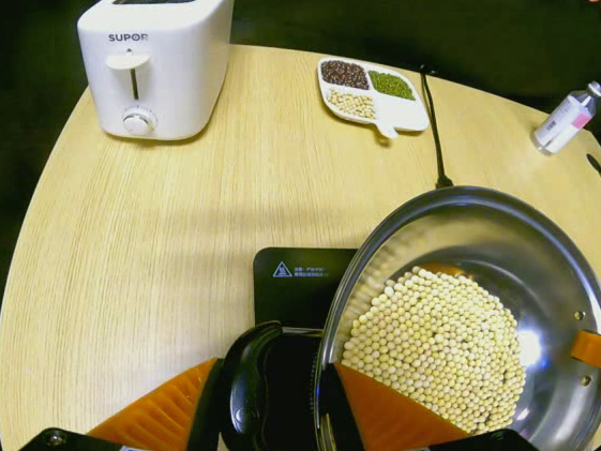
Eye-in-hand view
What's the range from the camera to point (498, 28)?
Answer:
43.8 cm
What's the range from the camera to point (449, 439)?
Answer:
7.5 cm
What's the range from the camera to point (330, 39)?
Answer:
50.1 cm
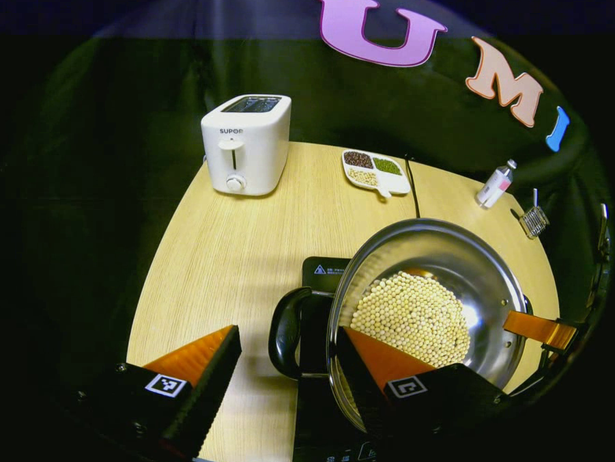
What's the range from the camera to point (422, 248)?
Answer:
21.2 cm
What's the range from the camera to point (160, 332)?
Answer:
19.2 cm
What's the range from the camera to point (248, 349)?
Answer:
20.6 cm
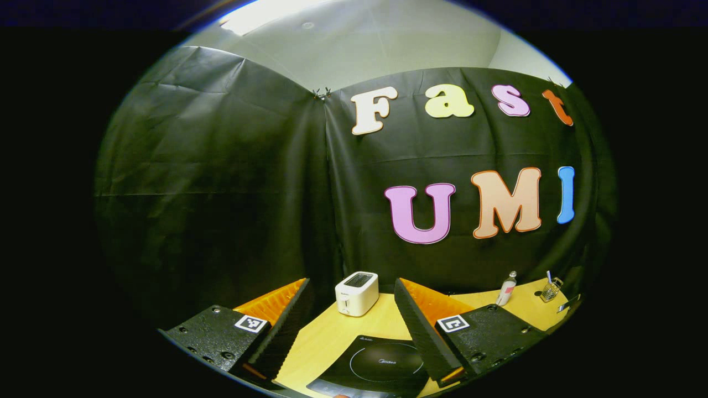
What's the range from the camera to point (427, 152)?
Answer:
73.1 cm
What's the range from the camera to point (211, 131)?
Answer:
42.6 cm
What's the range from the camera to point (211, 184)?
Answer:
43.8 cm
